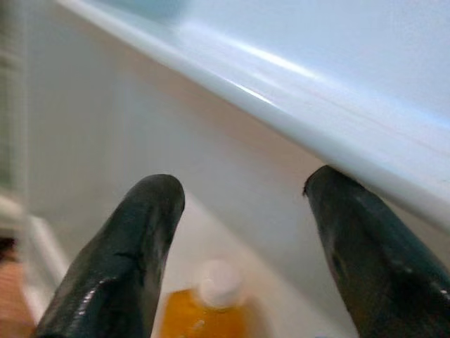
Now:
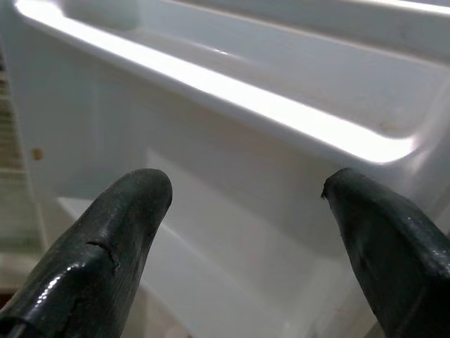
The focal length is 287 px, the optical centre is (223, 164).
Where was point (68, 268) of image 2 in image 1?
on the gripper
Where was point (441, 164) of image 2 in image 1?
out of view
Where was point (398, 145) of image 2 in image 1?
out of view
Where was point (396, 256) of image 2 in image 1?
on the gripper
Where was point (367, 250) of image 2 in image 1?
on the gripper
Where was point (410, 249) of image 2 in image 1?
on the gripper
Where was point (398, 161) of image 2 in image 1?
out of view
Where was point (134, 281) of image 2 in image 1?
on the gripper
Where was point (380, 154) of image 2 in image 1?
out of view
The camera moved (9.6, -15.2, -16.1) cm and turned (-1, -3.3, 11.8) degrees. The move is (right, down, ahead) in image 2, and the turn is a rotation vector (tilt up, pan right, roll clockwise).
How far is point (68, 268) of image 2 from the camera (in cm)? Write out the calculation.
Match in image 1: it moves with the camera, so can't triangulate
Depth by eye ≈ 5.5 cm
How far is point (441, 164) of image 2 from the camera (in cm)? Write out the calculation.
Match in image 1: out of view, so can't triangulate
Depth by eye ≈ 10.5 cm
